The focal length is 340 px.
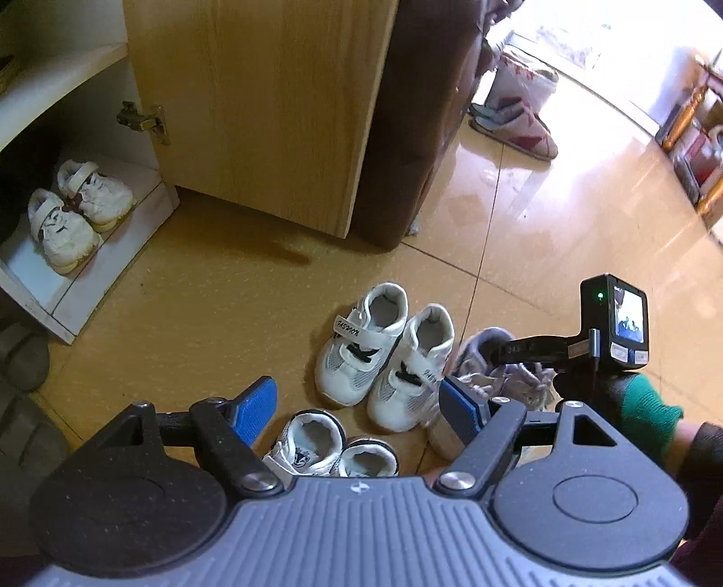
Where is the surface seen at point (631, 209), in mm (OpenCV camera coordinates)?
(833, -281, 762)

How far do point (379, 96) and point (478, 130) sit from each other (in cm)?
61.2

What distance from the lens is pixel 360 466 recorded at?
1.059ft

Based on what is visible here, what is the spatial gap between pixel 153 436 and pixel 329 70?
277 millimetres

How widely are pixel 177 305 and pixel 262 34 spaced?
0.350m

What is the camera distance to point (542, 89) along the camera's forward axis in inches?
28.54

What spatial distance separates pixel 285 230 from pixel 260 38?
0.311 metres

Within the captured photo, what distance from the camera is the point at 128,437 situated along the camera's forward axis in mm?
73

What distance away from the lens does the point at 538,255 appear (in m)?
0.570

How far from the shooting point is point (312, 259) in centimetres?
48.3

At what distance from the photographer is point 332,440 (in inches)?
12.92

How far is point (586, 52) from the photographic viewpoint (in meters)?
1.274

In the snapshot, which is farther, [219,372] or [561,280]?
[561,280]

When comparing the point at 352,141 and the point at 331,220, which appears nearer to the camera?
the point at 352,141

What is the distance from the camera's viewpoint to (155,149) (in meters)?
0.371

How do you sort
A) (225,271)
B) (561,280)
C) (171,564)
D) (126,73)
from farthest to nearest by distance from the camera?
(561,280) > (225,271) > (126,73) > (171,564)

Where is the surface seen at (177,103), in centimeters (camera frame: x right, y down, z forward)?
(-20.3, -22.2, 29.4)

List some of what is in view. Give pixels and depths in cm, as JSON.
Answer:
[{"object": "open cabinet", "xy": [89, 279], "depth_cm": 35.2}, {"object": "swung-out wooden door", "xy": [270, 113], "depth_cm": 28.4}]
